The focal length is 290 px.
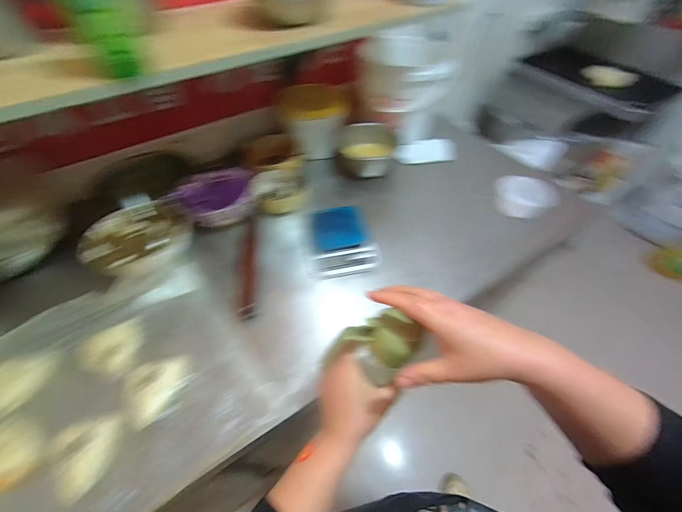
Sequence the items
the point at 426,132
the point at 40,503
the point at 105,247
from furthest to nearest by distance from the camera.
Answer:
the point at 426,132
the point at 105,247
the point at 40,503

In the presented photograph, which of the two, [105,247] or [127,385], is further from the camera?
[105,247]

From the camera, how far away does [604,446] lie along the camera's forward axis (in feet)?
0.809

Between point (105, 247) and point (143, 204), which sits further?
point (143, 204)

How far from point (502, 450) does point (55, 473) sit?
133.5 centimetres

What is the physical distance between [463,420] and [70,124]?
5.480 ft

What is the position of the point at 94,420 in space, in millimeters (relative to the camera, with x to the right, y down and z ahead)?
(-384, 256, 451)

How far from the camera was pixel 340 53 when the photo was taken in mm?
858

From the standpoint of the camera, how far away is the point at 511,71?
4.627 feet

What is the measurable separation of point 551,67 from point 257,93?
5.020 feet

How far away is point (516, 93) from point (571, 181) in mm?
564

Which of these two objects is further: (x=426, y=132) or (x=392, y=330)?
(x=426, y=132)

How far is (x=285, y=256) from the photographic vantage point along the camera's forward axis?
0.658 meters

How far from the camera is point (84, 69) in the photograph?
42.7 centimetres

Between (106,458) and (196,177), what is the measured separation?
60.2 cm

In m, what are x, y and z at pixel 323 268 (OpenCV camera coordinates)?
(-0.039, 0.028, 0.642)

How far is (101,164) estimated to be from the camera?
70.8 cm

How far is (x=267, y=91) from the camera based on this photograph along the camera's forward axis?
0.858 m

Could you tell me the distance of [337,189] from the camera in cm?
91.7

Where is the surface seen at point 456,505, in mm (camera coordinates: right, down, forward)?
(135, 289, 336)

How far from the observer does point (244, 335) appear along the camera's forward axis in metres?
0.552

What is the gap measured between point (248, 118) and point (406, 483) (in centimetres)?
159.4

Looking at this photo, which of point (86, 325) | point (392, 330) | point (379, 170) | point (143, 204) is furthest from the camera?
point (379, 170)
